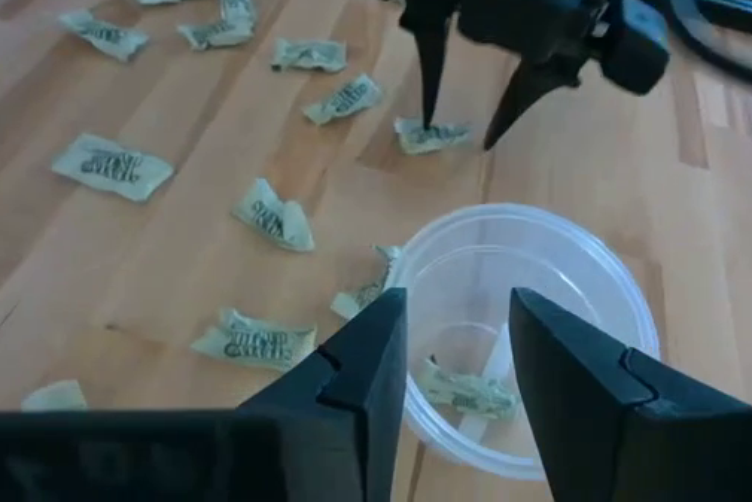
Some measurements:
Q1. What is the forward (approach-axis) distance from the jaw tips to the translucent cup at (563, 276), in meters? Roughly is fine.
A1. 0.10

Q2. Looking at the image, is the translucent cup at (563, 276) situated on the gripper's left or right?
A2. right

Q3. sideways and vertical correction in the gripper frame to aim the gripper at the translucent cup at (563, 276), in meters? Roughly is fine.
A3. right by 0.05 / down by 0.04

